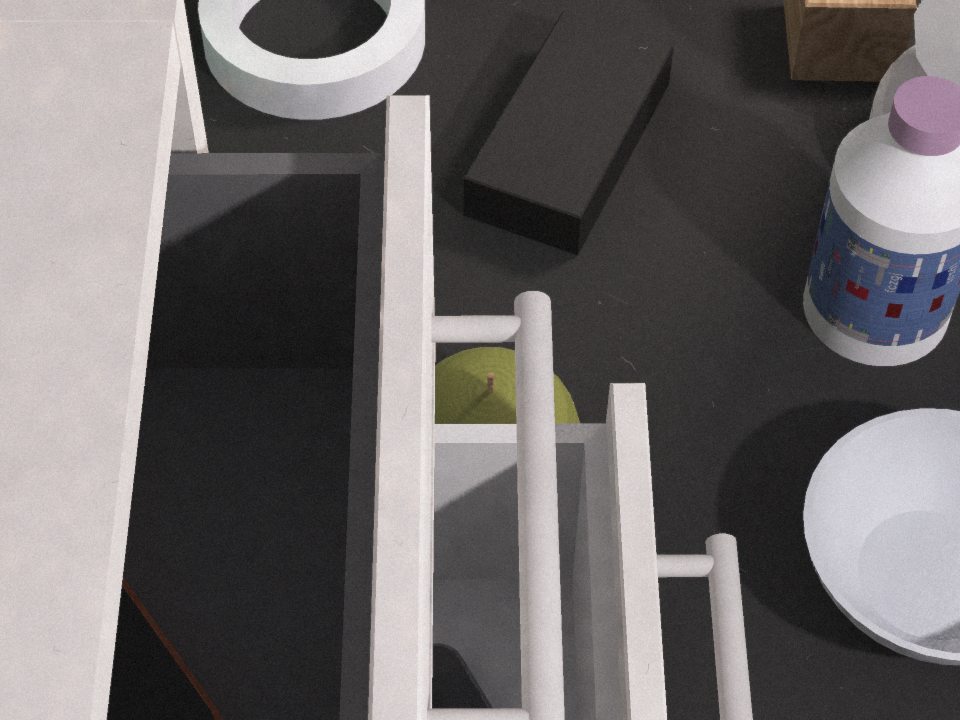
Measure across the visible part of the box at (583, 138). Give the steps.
True size ≈ 6.1 cm
Endpoints: (510, 99), (627, 162)
Size in the image = sqrt((627 - 510)^2 + (162 - 99)^2) = 133 px
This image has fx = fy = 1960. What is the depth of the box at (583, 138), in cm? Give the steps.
Depth = focal length * true size / size in the image = 1960 * 6.1 / 133 = 89.9 cm
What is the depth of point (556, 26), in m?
0.92
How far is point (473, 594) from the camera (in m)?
0.76
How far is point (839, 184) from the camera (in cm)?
78.4
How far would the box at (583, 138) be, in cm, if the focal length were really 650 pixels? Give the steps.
Depth = focal length * true size / size in the image = 650 * 6.1 / 133 = 29.8 cm
